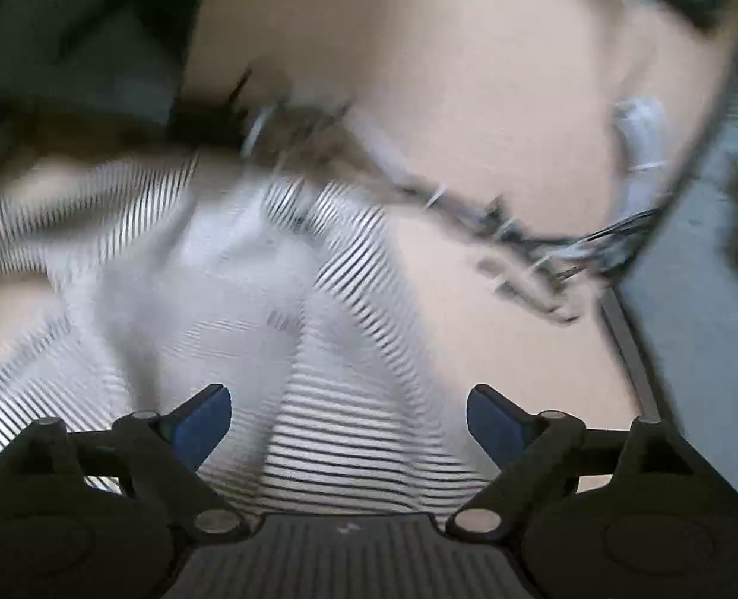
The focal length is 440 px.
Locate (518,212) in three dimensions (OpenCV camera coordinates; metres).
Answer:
(0.135, -0.078, 0.375)

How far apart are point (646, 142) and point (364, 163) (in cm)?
27.8

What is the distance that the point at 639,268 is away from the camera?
0.332 metres

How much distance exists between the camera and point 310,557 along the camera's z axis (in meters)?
0.050

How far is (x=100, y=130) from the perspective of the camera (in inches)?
9.77

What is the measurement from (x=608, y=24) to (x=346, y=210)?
0.296 metres

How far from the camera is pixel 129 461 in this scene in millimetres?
69

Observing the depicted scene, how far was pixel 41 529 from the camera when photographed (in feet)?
0.141

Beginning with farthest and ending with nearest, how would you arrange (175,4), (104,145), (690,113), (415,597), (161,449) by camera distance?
(690,113) > (104,145) > (175,4) > (161,449) > (415,597)

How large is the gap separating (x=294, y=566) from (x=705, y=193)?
37.6 centimetres

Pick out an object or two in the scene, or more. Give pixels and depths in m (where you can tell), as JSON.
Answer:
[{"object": "garment", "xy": [343, 407]}, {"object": "desk", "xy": [462, 63], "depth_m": 0.349}]

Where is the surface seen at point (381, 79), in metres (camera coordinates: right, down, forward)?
(0.013, -0.201, 0.367)

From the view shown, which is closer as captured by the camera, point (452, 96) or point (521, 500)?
point (521, 500)

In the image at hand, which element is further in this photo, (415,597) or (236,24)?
(236,24)

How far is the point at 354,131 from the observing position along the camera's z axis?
37.3 cm

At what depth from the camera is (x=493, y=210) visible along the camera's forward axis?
36.2 cm

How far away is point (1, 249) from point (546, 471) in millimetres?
245

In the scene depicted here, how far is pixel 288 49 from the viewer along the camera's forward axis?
0.358 metres
